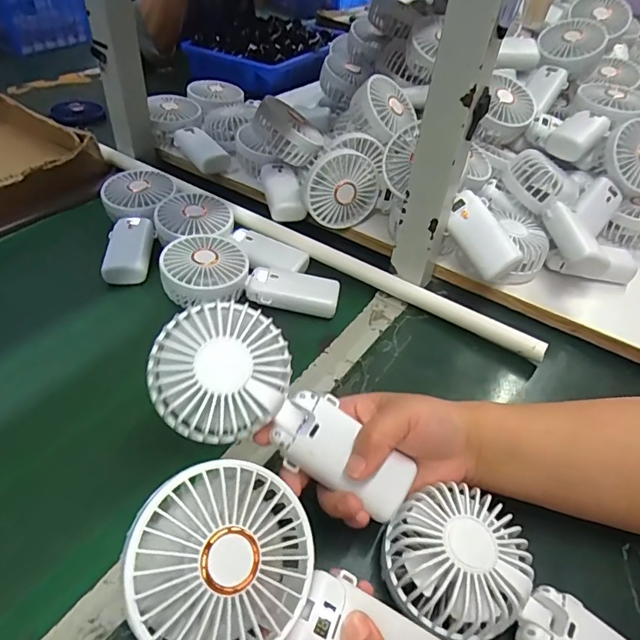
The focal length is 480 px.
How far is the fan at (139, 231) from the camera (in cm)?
56.0
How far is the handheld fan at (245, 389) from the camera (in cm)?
30.0
